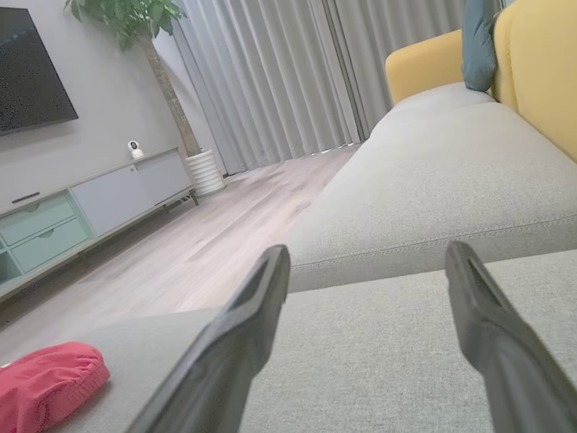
- the blue pillow at column 479, row 30 distance from the low cabinet at column 55, row 218: 7.6 feet
- farther from camera (the blue pillow at column 479, row 30 vs the low cabinet at column 55, row 218): the low cabinet
- nearer the camera, point column 131, row 140 or point column 456, row 260: point column 456, row 260
- point column 281, row 32 distance from viewpoint: 12.0 feet
- point column 380, row 13 depth estimate: 10.8 feet
